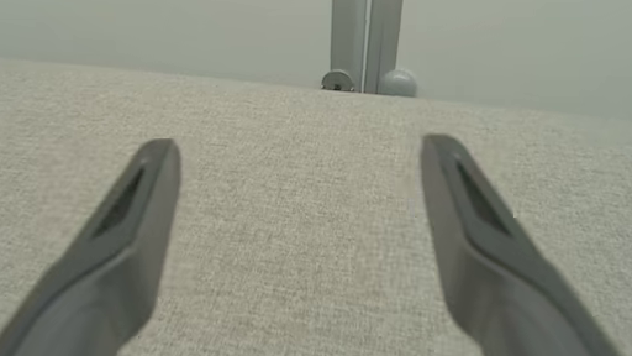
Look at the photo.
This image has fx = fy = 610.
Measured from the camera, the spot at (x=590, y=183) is 30.1 cm away.
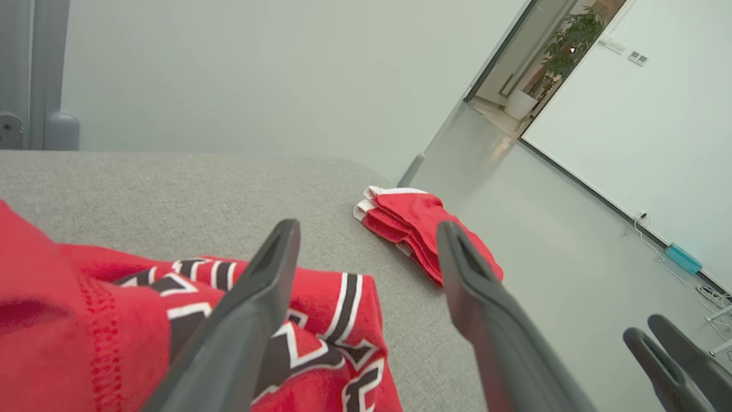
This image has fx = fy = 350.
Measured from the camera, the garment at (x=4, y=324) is 7.5 cm away.
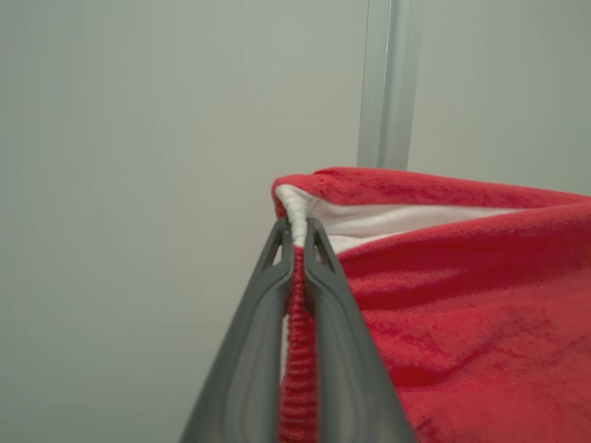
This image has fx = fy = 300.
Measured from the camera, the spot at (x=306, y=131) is 34.1 cm away.
